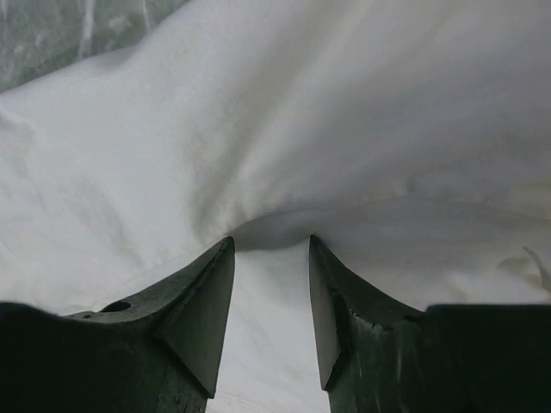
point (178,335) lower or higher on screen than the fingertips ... lower
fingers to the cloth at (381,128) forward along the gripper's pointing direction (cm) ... 1.6
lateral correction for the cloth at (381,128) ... right
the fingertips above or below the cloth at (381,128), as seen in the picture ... below
